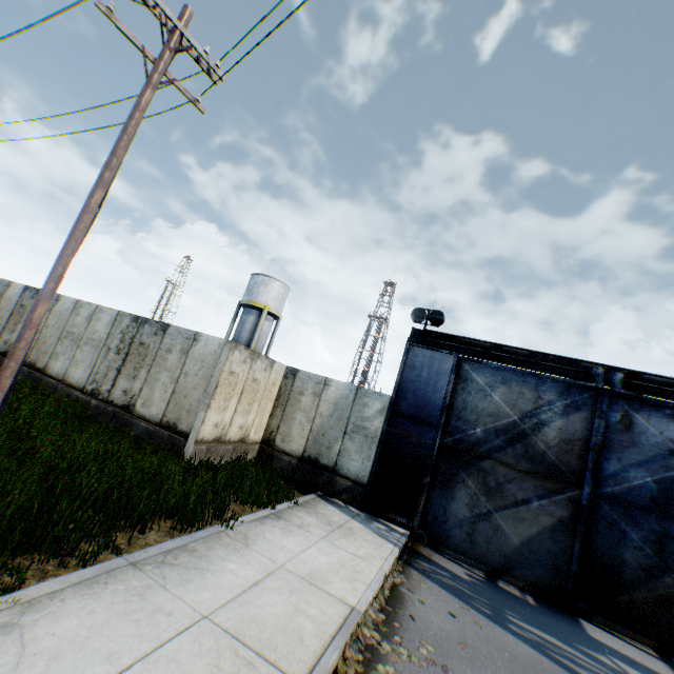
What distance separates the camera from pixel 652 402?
8867 mm

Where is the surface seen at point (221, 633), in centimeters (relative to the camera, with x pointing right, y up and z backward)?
(-130, -335, -381)

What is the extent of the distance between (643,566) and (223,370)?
11.5m

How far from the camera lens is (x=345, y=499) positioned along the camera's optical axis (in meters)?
10.6

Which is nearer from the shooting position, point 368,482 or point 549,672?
point 549,672

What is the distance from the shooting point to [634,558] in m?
8.09

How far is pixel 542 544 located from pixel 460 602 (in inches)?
134

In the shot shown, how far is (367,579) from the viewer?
20.1 feet

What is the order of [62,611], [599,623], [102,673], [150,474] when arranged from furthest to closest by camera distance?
[599,623], [150,474], [62,611], [102,673]

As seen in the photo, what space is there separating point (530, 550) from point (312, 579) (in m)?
6.54

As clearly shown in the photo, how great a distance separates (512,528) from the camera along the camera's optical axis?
9023mm

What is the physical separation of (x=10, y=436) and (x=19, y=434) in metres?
0.36

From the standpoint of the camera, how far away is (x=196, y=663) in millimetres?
3324

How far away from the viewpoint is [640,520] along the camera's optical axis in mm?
8266

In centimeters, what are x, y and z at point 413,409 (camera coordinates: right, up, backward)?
(242, -229, -1070)

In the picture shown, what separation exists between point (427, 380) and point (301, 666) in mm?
8139

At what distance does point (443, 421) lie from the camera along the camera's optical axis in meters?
10.4

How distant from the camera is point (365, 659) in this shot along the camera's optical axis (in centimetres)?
441

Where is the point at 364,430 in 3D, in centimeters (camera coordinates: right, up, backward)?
(91, -305, -1102)

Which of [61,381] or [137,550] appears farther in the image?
[61,381]

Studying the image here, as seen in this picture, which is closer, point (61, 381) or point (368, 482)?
point (368, 482)

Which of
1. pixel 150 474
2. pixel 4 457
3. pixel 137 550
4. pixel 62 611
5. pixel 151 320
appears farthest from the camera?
pixel 151 320

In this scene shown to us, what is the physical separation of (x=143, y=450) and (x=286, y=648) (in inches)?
266
